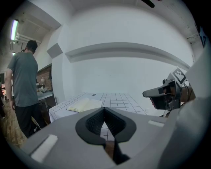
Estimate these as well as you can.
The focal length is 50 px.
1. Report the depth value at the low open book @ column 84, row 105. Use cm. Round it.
The low open book @ column 84, row 105 sits about 42cm away.
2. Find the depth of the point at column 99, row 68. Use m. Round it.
I'd say 0.77m.
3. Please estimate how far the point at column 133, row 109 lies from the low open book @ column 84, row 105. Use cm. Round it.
That's roughly 42cm.
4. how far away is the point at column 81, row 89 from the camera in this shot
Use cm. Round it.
Estimated at 86cm.
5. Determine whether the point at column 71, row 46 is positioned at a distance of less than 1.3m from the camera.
Yes.
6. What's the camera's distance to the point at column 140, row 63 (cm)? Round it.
Approximately 68cm.
